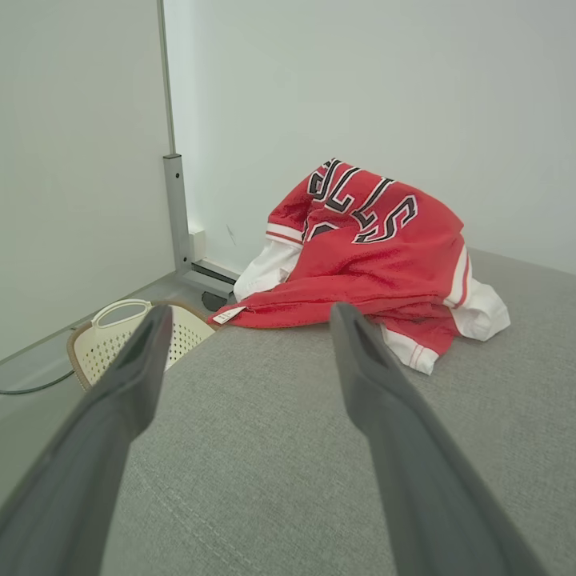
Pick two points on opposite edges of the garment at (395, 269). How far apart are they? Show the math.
Real span ≈ 23.2 cm
Edge pixels: (266, 238), (497, 294)
Span in pixels = √((497 − 266)² + (294 − 238)²) = 238 px
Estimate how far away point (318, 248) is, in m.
0.38
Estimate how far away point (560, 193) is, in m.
0.56
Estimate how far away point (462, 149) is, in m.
0.62
